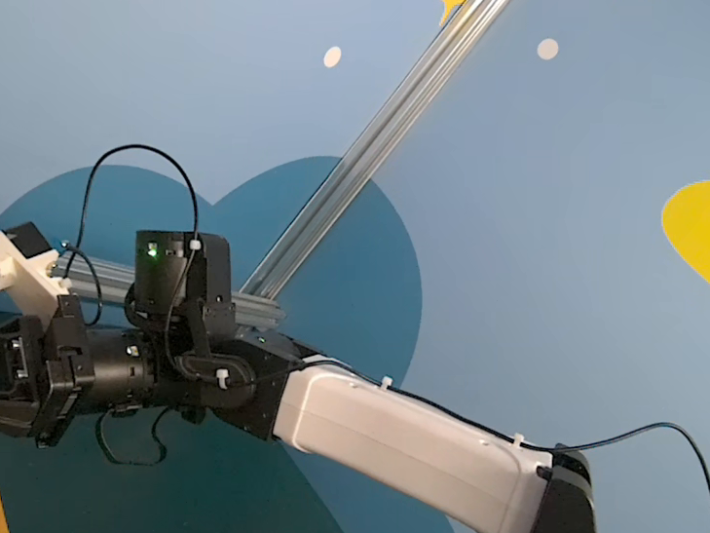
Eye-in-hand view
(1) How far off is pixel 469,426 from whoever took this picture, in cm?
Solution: about 41.9 centimeters
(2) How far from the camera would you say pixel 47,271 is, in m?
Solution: about 0.451 meters
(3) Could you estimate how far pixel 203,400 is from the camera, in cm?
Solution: about 43.0 centimeters
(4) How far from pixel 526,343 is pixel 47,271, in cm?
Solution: about 54.2 centimeters
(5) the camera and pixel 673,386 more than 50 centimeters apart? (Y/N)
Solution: Y
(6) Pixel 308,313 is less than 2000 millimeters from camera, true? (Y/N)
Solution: Y
